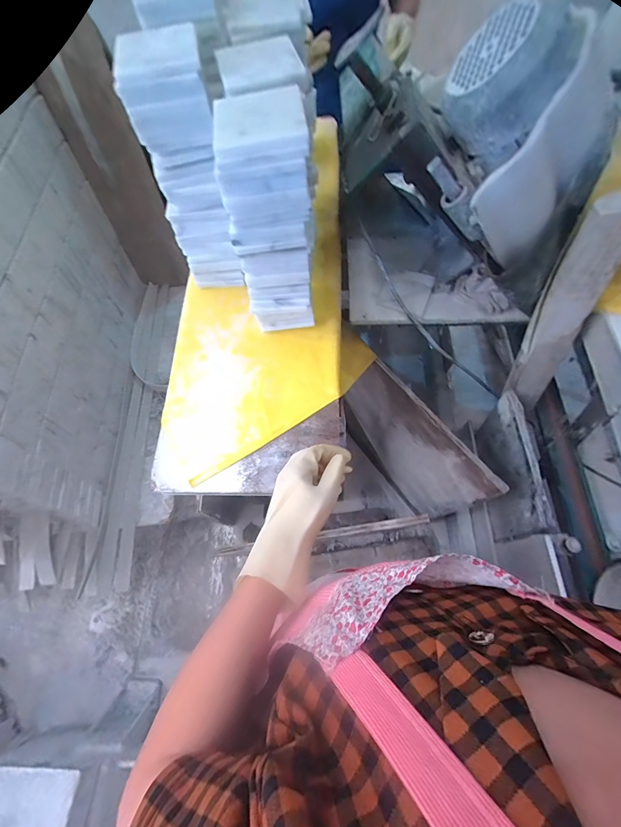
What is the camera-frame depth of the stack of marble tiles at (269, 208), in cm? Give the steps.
Edges: (263, 89), (269, 331)
True size across the line of sight ≈ 36.7 cm
Size in the image = √((269 - 263)² + (331 - 89)²) = 242 px
Focal length ≈ 330 px
Distance from the camera = focal length × true size / size in the image = 330 × 36.7 / 242 = 50.0 cm
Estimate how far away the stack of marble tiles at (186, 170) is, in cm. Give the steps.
Edges: (148, 29), (205, 286)
True size across the line of sight ≈ 43.9 cm
Size in the image = √((205 - 148)² + (286 - 29)²) = 263 px
Distance from the camera = focal length × true size / size in the image = 330 × 43.9 / 263 = 55.1 cm
